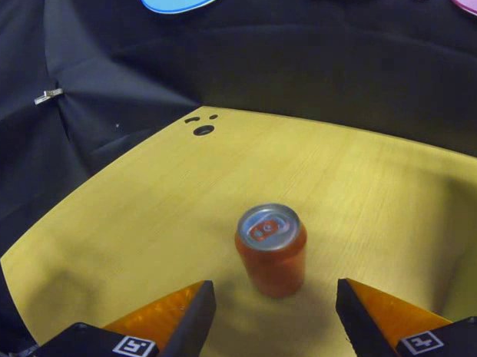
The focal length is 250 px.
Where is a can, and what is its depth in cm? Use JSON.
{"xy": [269, 237], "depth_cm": 18.7}
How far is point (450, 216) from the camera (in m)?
0.296
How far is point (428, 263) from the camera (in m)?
0.246
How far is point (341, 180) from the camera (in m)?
0.391
